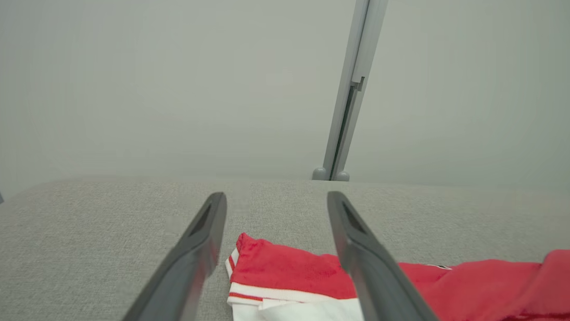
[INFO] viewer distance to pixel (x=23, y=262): 22.1 centimeters
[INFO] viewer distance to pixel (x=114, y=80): 62.2 centimeters
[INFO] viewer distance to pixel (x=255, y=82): 65.3 centimeters
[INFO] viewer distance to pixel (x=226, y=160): 73.6 centimeters
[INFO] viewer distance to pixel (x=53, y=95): 62.1 centimeters
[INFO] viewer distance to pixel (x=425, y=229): 31.7 centimeters
